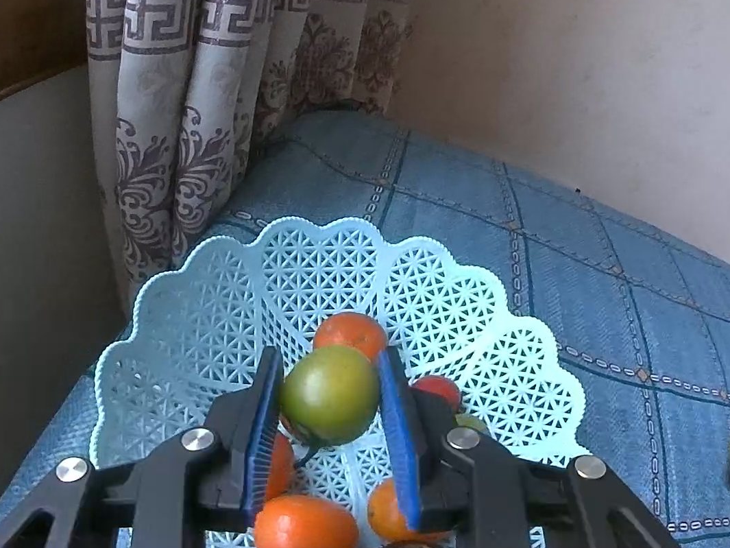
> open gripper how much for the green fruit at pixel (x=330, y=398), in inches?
1.1
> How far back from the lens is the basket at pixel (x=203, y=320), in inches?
7.9
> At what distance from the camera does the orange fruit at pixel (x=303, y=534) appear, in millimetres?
131
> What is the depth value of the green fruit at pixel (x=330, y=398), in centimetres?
10.2
